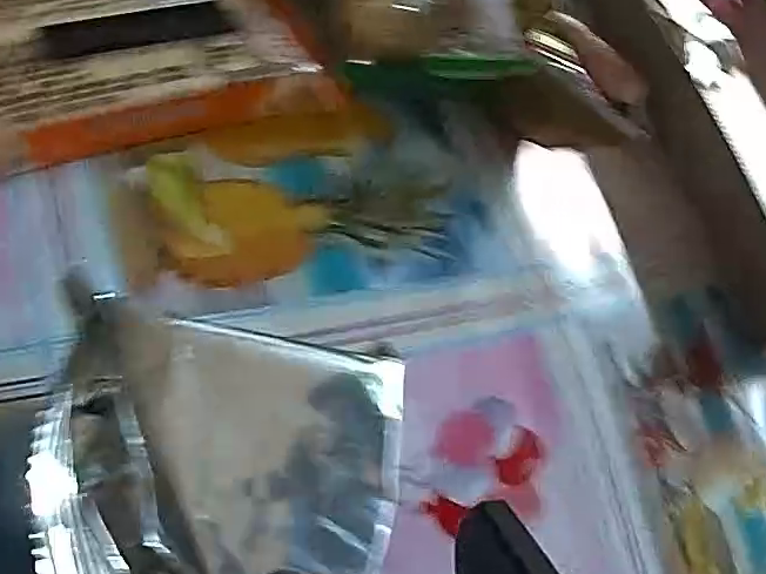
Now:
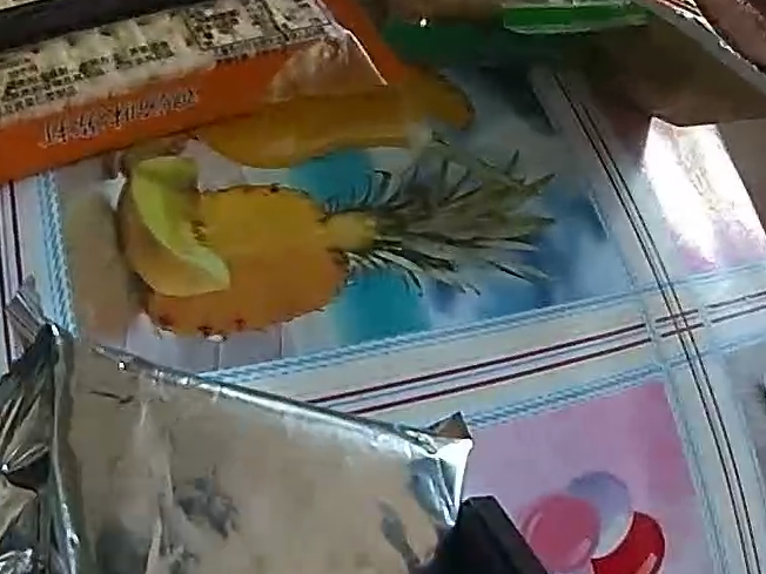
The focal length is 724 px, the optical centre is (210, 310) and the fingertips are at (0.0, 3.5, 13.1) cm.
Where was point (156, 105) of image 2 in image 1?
[175, 113]
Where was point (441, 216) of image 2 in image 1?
[372, 209]
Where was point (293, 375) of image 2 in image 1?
[276, 317]
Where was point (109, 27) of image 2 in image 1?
[142, 49]
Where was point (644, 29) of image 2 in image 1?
[531, 78]
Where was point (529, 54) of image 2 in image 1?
[441, 90]
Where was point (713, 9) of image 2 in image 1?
[586, 59]
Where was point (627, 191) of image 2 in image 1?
[508, 195]
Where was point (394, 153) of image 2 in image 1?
[338, 160]
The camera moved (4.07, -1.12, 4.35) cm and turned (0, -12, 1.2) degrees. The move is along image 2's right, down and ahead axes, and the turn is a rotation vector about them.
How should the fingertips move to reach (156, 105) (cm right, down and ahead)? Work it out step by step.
In image 1: (175, 113)
Lens distortion: small
Without the rotation = (175, 113) rotated by (0, 12, -1.2) degrees = (323, 110)
Parallax in x = 323 − 156 = 167 px
Pixels from centre = 323 − 210 = 113 px
Depth = (focal length × move right − pixels from centre × move ahead) ÷ parallax = (724 × 4.07 − 113 × 4.35) ÷ 167 = (2946.68 − 491.55) ÷ 167 = 2455.13 ÷ 167 = 14.7 cm
Right of the camera = (x − centre x) × depth ÷ focal length = (156 − 210) × 14.7 ÷ 724 = -1.1 cm
Down from the camera = (y − centre y) × depth ÷ focal length = (105 − 310) × 14.7 ÷ 724 = -4.2 cm
Offset = (right, down, depth) − fingertips = (-1.1, -4.2, 14.7) − (0.0, 3.5, 13.1) = (-1.1, -7.7, 1.6) cm
Between the fingers? no
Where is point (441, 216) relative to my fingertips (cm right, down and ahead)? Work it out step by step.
In image 1: (372, 209)
Lens distortion: small
Without the rotation = (372, 209) rotated by (0, 12, -1.2) degrees = (539, 196)
Parallax in x = 539 − 441 = 98 px
Pixels from centre = 539 − 210 = 329 px
Depth = (focal length × move right − pixels from centre × move ahead) ÷ parallax = (724 × 4.07 − 329 × 4.35) ÷ 98 = (2946.68 − 1431.15) ÷ 98 = 1515.53 ÷ 98 = 15.5 cm
Right of the camera ≈ 5.2 cm
Down from the camera ≈ -2.1 cm
Offset = (right, down, depth) − fingertips = (5.2, -2.1, 15.5) − (0.0, 3.5, 13.1) = (5.2, -5.6, 2.4) cm
Between the fingers? no
